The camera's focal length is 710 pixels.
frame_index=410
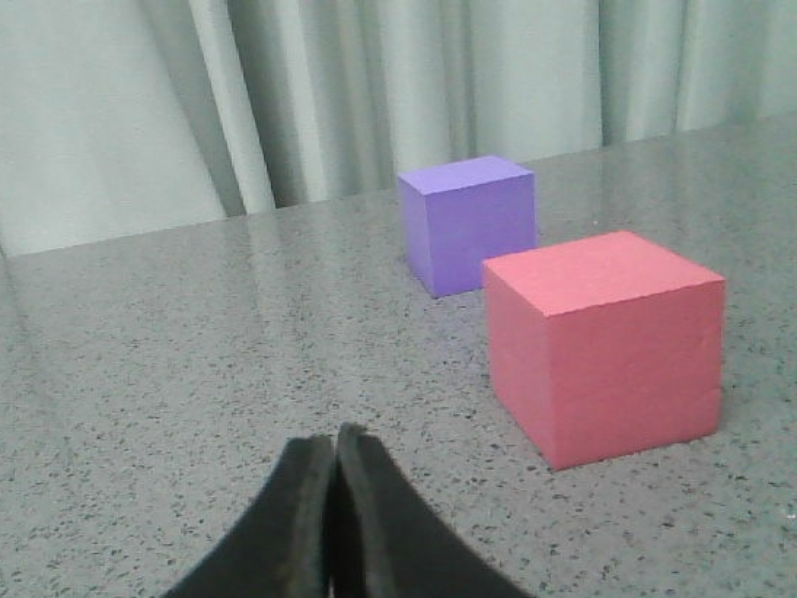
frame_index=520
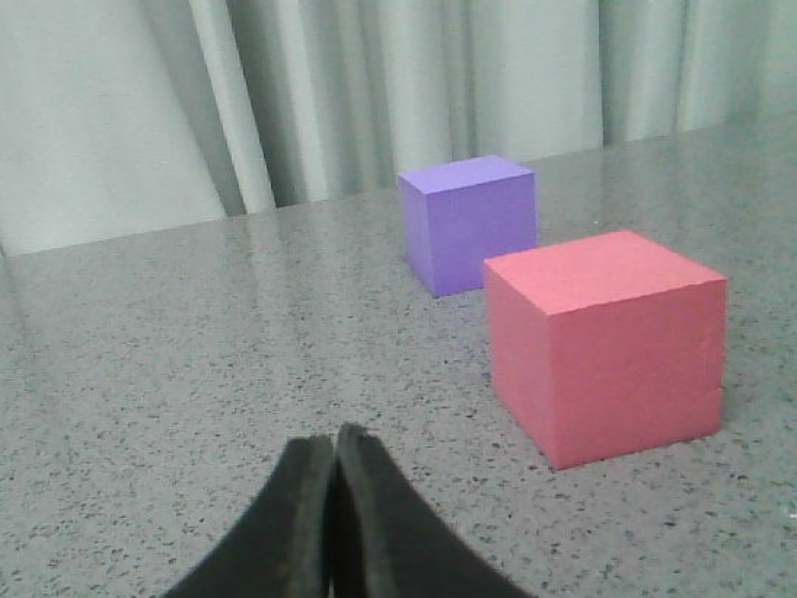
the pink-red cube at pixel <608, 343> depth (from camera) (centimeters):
23
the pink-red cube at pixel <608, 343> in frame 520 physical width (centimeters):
8
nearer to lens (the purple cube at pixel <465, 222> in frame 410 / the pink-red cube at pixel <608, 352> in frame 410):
pink-red cube
